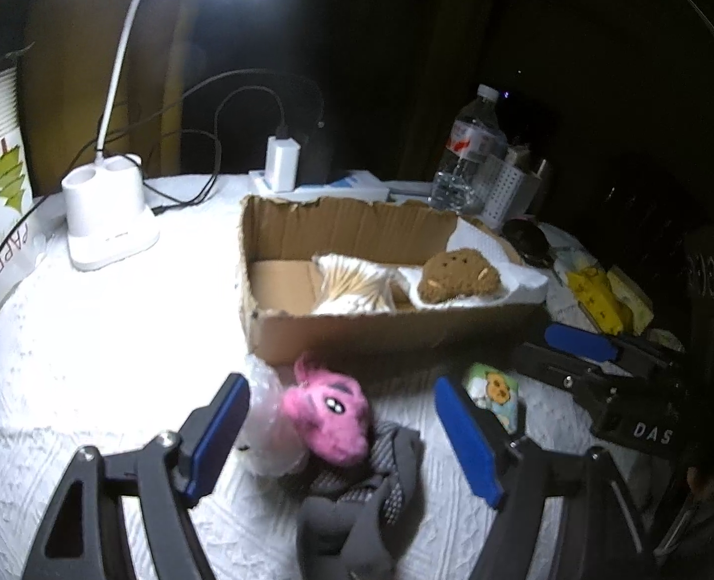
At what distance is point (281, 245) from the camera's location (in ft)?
0.882

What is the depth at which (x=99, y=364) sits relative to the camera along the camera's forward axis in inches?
5.99

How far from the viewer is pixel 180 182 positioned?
0.334 m

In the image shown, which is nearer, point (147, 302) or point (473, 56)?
point (147, 302)

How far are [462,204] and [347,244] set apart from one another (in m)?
0.270

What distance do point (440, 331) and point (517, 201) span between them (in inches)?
15.96

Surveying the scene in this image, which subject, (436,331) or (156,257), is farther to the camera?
(156,257)

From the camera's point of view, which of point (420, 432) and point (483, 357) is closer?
point (420, 432)

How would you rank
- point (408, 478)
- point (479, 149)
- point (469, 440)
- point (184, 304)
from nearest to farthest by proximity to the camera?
point (469, 440)
point (408, 478)
point (184, 304)
point (479, 149)

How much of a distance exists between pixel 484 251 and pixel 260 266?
0.223m

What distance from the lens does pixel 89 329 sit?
0.167m

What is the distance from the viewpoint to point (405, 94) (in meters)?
0.779

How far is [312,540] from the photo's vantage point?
0.115 meters

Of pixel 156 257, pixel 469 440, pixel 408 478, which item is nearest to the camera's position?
pixel 469 440

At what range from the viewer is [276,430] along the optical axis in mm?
126

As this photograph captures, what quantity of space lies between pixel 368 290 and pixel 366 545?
0.583 ft

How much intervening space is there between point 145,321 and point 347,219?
0.639ft

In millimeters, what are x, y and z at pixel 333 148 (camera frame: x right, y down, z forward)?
(-27, -175, 348)

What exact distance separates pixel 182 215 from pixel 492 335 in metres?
0.353

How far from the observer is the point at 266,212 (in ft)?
0.796

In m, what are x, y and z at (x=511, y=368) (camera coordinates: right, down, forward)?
(0.153, 0.076, 0.266)

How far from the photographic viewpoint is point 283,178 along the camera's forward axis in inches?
12.99

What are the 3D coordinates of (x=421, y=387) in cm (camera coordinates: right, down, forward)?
(5.0, 7.5, 22.5)
